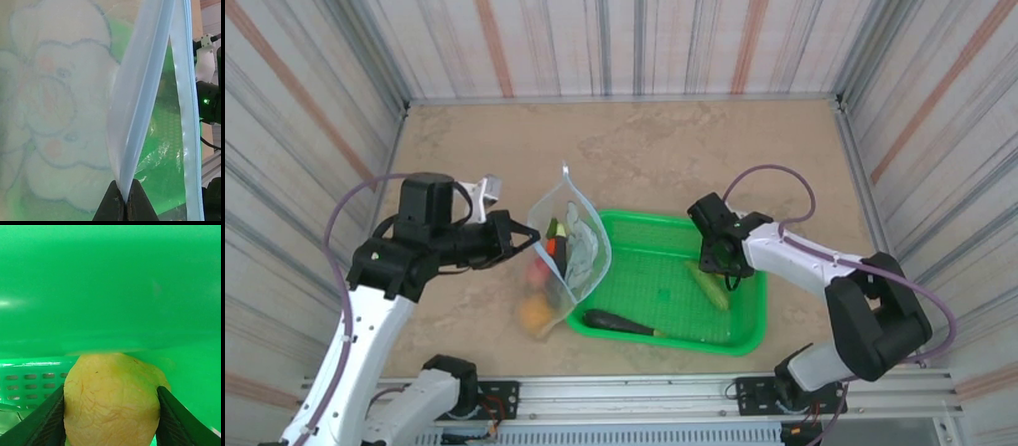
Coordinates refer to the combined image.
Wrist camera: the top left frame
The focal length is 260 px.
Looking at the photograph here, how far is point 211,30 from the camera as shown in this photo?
0.805m

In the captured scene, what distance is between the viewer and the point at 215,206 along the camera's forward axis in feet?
1.613

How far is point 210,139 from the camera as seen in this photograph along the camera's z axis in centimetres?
76.1

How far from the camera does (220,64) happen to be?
1.040 ft

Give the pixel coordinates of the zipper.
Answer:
(142,79)

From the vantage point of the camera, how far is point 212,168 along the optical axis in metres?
0.758

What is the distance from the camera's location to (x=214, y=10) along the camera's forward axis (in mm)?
790

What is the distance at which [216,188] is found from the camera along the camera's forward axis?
50.6 centimetres

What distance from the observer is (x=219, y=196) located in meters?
0.495
